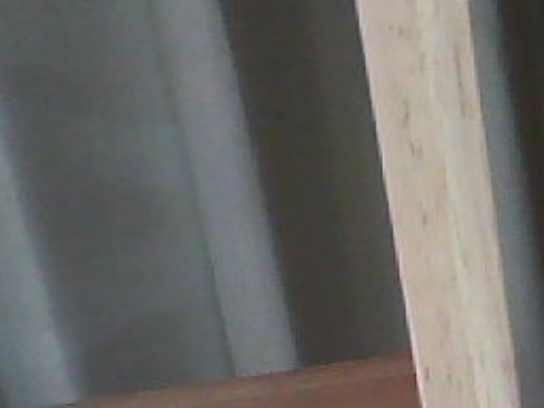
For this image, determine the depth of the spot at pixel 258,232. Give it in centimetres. 59.4
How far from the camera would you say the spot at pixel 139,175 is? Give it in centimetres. 59.8
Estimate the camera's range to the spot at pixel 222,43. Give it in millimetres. 582
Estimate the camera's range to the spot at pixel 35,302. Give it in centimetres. 62.3
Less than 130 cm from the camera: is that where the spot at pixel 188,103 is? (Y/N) Y
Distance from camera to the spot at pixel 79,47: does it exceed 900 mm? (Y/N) N
